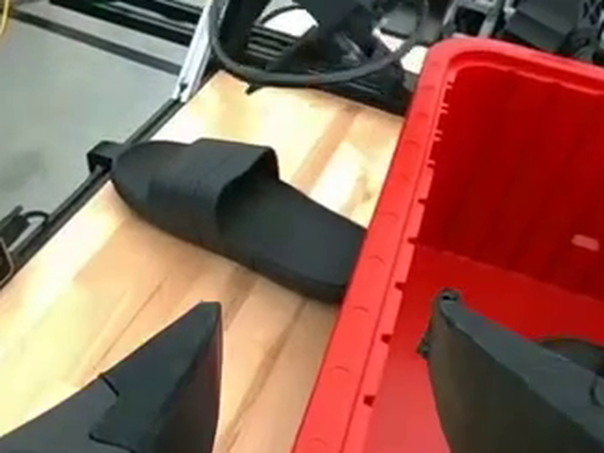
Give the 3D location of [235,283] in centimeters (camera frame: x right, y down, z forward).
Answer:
(-5.9, 5.0, 52.6)

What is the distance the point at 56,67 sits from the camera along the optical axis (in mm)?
2082

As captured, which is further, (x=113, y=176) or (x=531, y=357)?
(x=113, y=176)

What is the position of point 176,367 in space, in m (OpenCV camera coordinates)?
(-0.016, 0.018, 0.077)

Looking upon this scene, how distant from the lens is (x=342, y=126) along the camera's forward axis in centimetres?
69.9

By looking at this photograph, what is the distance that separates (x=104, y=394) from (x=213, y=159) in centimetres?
47.3

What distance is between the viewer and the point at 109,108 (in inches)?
77.53

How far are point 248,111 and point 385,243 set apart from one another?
413 millimetres

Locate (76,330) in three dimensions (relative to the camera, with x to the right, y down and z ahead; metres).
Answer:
(-0.182, 0.083, 0.473)

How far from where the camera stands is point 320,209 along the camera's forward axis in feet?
1.823

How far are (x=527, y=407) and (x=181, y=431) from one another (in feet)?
0.138

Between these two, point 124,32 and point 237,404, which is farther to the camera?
point 124,32

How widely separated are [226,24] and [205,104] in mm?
106

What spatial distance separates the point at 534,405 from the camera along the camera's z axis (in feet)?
0.237

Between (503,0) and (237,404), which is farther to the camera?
(503,0)

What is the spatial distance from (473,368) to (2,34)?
2.511 meters

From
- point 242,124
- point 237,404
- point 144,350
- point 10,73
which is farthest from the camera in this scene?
point 10,73

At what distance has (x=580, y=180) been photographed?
491 millimetres

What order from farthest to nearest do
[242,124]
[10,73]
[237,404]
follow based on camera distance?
[10,73] → [242,124] → [237,404]

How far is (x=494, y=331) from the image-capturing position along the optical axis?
93 mm

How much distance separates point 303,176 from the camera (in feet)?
2.066

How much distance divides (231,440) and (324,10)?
300mm

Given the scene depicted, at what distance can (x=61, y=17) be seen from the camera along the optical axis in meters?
2.332
